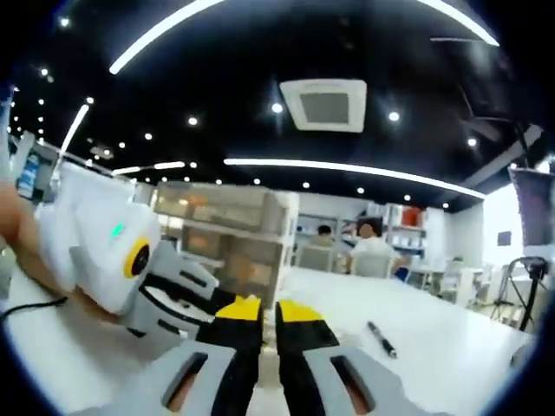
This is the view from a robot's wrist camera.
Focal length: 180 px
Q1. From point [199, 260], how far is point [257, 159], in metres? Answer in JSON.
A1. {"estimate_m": 3.86}

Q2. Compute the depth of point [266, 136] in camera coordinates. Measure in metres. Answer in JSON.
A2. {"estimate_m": 3.15}

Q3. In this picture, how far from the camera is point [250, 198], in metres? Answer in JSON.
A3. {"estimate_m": 0.24}

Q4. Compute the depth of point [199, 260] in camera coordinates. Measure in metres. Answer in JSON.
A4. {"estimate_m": 0.36}

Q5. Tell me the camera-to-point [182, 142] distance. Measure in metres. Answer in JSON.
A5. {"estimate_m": 3.60}

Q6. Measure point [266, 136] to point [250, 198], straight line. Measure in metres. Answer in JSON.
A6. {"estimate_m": 3.23}

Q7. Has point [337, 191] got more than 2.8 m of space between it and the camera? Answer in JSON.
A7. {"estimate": true}

